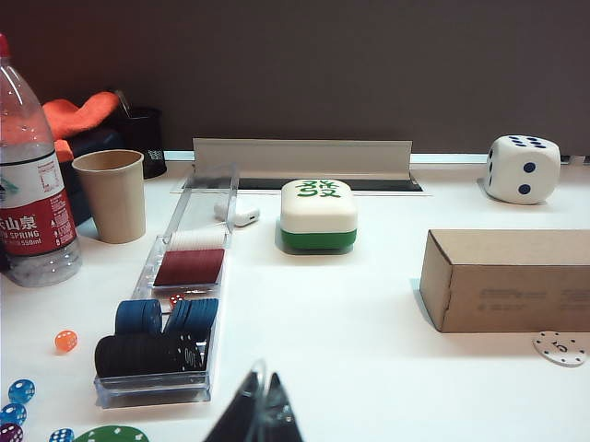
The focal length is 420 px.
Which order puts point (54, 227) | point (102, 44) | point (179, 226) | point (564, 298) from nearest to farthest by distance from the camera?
point (564, 298)
point (54, 227)
point (179, 226)
point (102, 44)

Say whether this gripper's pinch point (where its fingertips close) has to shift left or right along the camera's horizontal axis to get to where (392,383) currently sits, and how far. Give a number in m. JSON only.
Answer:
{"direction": "right", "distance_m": 0.075}

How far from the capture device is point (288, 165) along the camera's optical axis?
0.713 m

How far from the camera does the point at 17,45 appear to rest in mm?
661

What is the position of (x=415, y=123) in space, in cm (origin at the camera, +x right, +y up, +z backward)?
(19.4, 17.0, -72.3)

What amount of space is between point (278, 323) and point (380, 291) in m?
0.109

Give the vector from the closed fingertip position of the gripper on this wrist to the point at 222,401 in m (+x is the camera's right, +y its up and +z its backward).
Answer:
(-0.047, -0.087, -0.198)

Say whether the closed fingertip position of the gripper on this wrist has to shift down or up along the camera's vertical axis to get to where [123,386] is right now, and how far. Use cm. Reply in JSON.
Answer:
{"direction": "down", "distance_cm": 7.1}

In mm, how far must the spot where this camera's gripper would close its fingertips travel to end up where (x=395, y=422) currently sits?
218

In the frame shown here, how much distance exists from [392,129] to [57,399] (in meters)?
0.614

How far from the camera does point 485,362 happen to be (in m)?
0.328

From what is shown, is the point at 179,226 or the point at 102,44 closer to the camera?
the point at 179,226

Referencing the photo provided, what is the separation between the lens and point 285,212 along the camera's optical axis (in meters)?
0.454

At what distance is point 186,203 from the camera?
58.8 centimetres

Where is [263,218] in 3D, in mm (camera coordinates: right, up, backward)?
(-53, 5, -554)

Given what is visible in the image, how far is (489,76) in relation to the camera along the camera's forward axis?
68.4cm

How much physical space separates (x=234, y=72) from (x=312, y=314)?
462 millimetres

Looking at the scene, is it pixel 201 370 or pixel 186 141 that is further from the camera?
pixel 186 141

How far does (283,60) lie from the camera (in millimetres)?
671

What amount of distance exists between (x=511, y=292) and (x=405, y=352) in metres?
0.100

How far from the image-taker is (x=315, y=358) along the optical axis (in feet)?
1.081

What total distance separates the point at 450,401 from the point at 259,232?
0.296 m

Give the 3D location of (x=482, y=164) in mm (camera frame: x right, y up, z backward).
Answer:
(326, 105, -762)

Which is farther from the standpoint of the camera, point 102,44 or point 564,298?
point 102,44

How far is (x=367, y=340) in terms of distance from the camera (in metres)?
0.349

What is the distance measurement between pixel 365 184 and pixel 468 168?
209 millimetres

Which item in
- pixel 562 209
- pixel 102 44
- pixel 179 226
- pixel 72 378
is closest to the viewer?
pixel 72 378
